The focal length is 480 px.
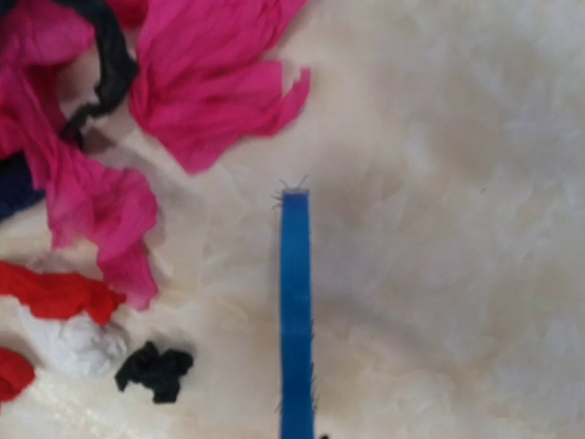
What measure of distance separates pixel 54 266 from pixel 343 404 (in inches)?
5.47

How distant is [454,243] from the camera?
0.725ft

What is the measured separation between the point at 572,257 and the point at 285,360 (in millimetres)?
177

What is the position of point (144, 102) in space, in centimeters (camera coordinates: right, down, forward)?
(-5.6, -4.4, 17.3)

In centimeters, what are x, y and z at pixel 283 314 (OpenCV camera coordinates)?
(-0.3, 3.1, 15.2)

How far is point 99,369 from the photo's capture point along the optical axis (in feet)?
0.562

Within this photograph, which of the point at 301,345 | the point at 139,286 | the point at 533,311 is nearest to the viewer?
the point at 301,345

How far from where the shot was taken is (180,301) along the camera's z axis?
0.193m

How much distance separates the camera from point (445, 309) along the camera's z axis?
0.721ft

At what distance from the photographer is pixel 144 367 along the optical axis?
0.180 m

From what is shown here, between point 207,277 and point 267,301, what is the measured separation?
0.028 metres

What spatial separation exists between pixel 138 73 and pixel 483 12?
0.580ft

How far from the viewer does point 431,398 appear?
218mm

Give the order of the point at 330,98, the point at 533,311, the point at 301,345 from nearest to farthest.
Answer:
the point at 301,345 → the point at 330,98 → the point at 533,311

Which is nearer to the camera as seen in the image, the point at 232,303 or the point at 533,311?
the point at 232,303

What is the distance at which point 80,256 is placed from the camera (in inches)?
7.27

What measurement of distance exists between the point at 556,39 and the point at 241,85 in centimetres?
18.3

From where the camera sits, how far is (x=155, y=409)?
19.0 centimetres

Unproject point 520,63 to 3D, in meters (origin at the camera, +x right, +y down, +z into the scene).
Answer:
(0.121, -0.083, 0.232)

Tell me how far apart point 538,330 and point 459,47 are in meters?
0.152

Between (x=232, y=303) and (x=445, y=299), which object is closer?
(x=232, y=303)

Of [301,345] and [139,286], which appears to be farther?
[139,286]

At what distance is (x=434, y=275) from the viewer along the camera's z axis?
21.9cm
